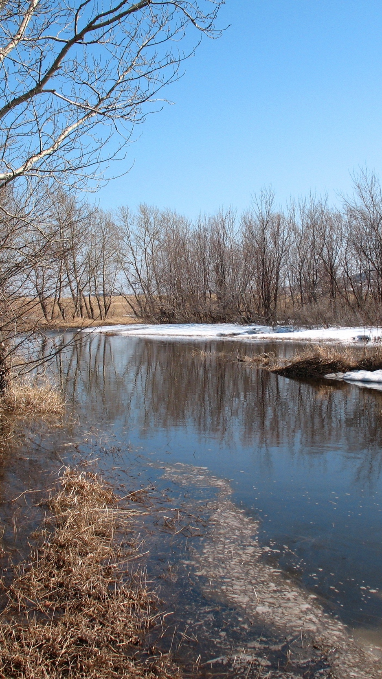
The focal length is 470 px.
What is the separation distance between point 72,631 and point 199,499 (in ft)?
8.13

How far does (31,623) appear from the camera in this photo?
282 cm

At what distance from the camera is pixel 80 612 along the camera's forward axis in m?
3.04

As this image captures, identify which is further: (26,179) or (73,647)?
(26,179)

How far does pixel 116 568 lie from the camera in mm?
3631

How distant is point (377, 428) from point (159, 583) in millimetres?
6097

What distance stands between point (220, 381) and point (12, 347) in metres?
6.22

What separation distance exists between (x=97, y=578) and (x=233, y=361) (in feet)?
46.5

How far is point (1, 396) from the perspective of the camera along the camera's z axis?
8562mm

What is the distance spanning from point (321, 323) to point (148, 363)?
57.8 ft

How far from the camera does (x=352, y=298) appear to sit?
35750 mm

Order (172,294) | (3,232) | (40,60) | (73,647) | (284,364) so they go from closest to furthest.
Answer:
(73,647) < (40,60) < (3,232) < (284,364) < (172,294)

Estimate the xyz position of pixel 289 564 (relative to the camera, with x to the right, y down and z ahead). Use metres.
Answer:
(0.81, 1.86, 3.87)

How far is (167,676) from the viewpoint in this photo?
2586mm

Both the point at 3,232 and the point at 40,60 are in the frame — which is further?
the point at 3,232

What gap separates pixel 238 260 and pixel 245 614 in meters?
36.3

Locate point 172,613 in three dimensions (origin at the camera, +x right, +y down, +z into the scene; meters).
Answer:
(-0.13, 1.85, 3.17)

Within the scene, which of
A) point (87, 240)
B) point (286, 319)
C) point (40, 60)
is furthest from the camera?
point (286, 319)

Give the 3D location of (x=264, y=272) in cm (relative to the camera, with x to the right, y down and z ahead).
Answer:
(579, -530, 3706)

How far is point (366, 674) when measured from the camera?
2.70m

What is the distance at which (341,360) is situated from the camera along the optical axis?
1432 centimetres

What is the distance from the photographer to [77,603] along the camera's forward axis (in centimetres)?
310

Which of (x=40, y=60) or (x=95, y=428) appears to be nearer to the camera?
(x=40, y=60)
